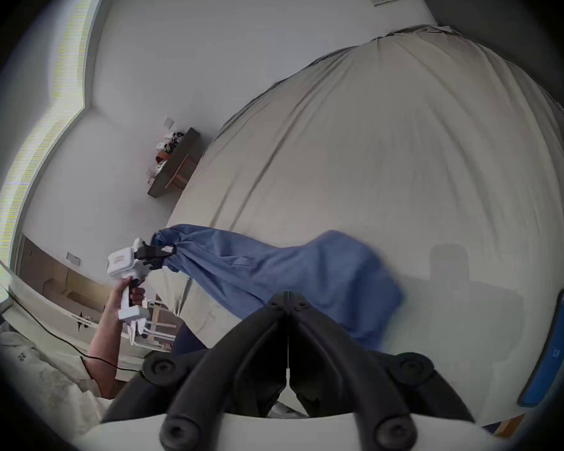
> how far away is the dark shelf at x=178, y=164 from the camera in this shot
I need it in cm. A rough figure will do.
around 152 centimetres
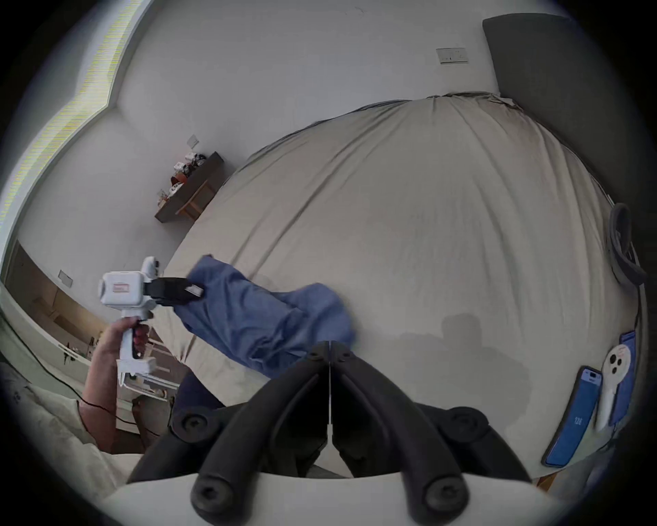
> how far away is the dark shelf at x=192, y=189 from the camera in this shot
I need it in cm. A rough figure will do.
around 135 centimetres
